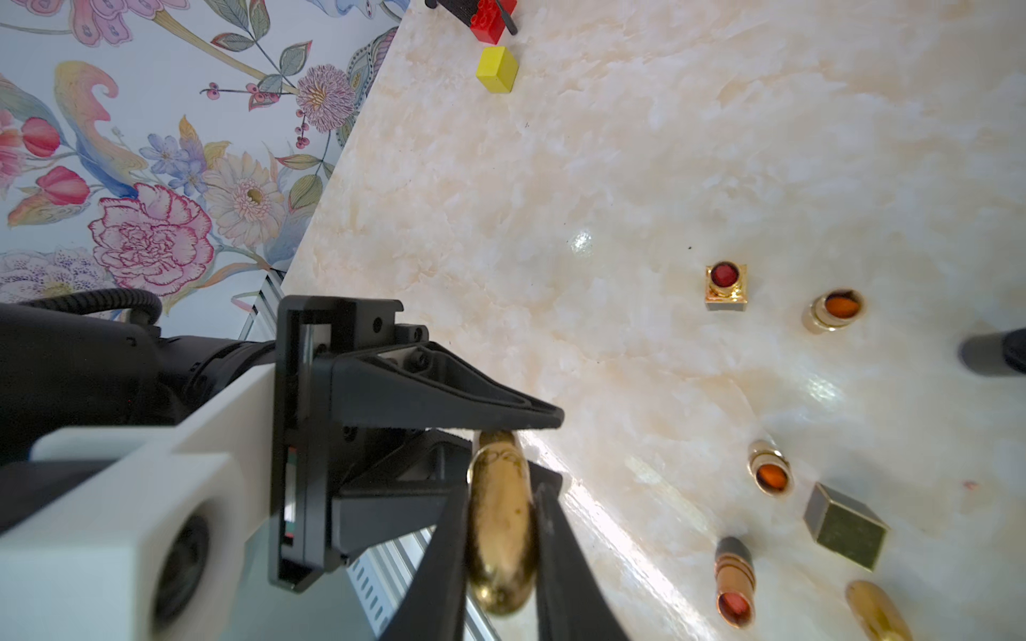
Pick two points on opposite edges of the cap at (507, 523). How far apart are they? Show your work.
Physical size ~ 1.5 cm
Opposite edges: (468, 525), (535, 522)
Size in the image = sqrt((535 - 468)**2 + (525 - 522)**2) = 67 px
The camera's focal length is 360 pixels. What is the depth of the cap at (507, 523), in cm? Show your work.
Distance = focal length * physical size / size in the image = 360 * 1.5 / 67 = 8.1 cm
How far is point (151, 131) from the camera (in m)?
0.448
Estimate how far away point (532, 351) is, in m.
0.327
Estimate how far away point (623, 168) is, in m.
0.306
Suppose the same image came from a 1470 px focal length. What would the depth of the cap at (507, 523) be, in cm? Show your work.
Distance = focal length * physical size / size in the image = 1470 * 1.5 / 67 = 32.9 cm
